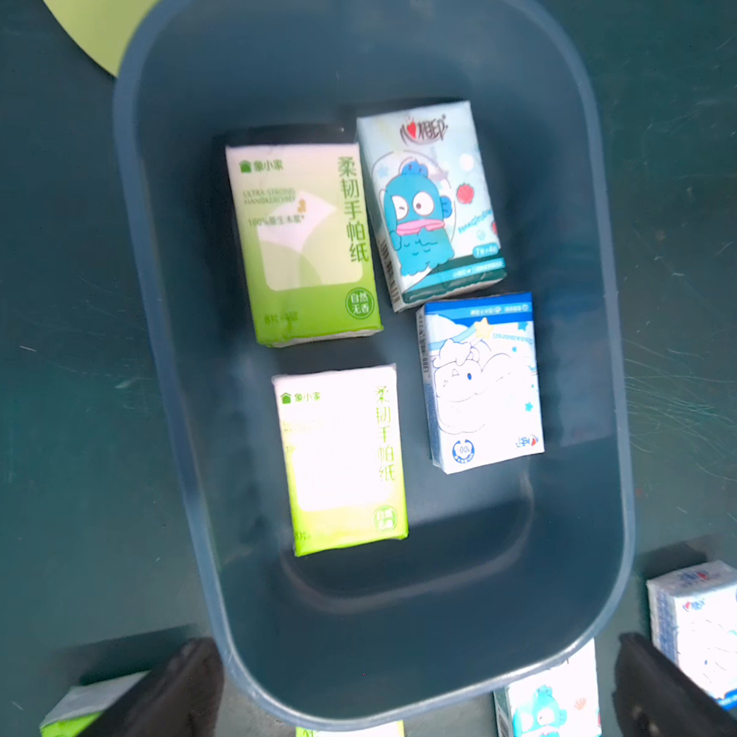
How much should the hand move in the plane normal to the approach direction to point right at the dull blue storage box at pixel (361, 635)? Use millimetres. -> Go 28 millimetres to the left and 99 millimetres down.
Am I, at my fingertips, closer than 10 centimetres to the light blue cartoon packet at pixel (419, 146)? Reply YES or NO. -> NO
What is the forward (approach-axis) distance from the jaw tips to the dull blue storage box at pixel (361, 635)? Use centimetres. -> Around 6.8 centimetres forward.
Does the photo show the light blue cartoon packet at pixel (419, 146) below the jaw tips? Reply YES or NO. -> NO.
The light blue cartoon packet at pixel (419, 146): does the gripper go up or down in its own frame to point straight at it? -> Move the gripper up.
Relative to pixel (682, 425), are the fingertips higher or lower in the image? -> The fingertips are lower in the image.
